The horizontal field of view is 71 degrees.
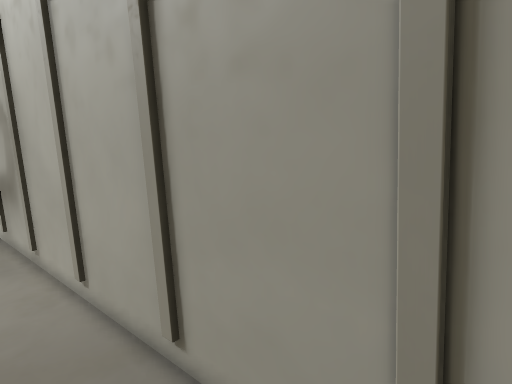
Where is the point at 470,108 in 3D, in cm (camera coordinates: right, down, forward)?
(13.3, -5.2, 22.1)

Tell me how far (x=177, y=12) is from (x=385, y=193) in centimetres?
31.0

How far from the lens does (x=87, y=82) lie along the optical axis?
0.602m

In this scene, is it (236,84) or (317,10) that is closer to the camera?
(317,10)

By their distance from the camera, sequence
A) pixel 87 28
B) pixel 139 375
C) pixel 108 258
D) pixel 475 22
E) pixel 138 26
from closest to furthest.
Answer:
pixel 475 22
pixel 138 26
pixel 139 375
pixel 87 28
pixel 108 258

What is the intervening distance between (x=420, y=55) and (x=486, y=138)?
0.065m

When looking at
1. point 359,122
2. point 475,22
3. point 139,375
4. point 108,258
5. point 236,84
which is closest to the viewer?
point 475,22

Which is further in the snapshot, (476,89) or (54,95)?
(54,95)

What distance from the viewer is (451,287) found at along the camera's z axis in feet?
0.803

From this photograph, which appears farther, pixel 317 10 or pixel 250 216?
pixel 250 216

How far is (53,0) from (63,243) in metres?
0.506

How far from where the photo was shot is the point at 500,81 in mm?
208

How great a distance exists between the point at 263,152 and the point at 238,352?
24.3 cm

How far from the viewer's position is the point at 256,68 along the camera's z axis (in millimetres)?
337

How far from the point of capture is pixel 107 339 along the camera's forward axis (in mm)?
620

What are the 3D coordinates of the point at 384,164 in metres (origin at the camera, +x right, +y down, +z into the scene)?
(0.095, -0.020, 0.264)

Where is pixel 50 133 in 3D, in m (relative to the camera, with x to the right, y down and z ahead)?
(-0.444, -0.126, 0.772)

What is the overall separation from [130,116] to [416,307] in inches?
17.35

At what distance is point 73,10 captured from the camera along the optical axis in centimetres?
59.7

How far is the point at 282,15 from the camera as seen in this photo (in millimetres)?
307

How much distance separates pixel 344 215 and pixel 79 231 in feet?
2.060

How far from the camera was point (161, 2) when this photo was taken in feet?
1.391

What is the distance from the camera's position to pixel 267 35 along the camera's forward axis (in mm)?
322
